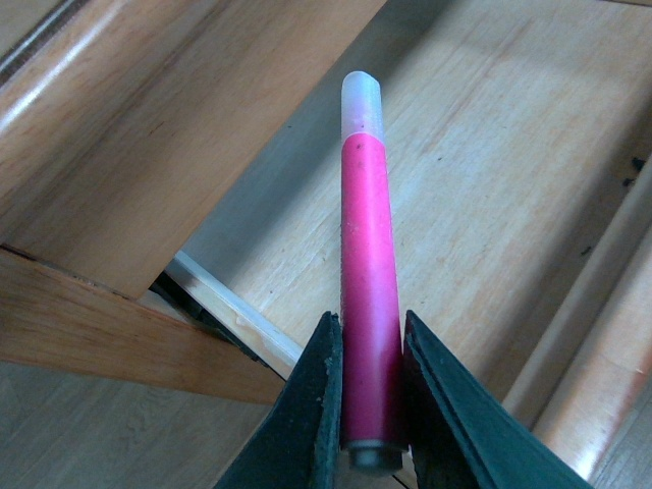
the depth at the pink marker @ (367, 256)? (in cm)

~10.6cm

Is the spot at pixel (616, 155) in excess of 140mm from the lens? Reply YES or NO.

YES

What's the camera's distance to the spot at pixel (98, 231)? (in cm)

~14.6cm

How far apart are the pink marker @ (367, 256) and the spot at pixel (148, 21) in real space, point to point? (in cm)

~9.2cm

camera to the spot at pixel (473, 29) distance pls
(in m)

~0.333m

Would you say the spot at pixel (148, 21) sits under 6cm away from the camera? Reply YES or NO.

NO

